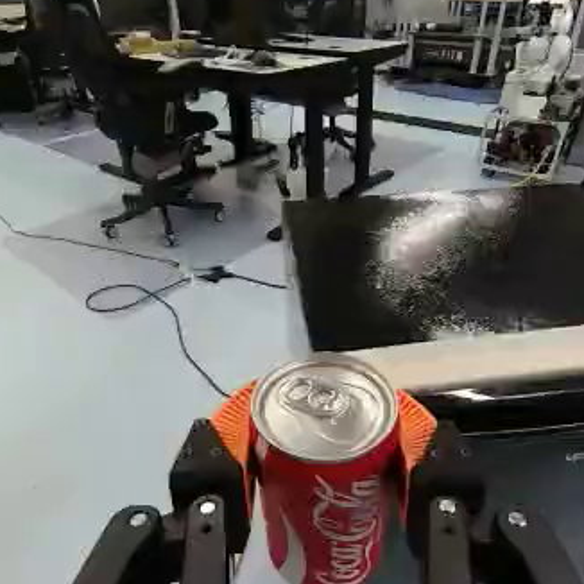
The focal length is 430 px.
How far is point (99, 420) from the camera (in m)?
1.276
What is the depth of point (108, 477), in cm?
112.7
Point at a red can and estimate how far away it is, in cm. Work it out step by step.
Position in the image: (326, 414)
Endpoints: (262, 474), (384, 474)
Size in pixels = 384 - 262 = 122 px
True size ≈ 4.5 cm
Distance = focal length * true size / size in pixels = 430 * 4.5 / 122 = 15.9 cm
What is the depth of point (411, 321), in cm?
41.1
